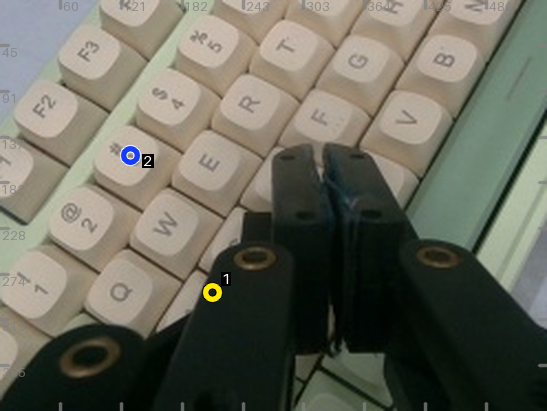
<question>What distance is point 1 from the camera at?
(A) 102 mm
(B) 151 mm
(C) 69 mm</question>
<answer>(C)</answer>
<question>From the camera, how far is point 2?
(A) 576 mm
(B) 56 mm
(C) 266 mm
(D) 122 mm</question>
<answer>(D)</answer>
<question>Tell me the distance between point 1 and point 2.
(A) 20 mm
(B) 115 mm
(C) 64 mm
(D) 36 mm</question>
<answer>(C)</answer>
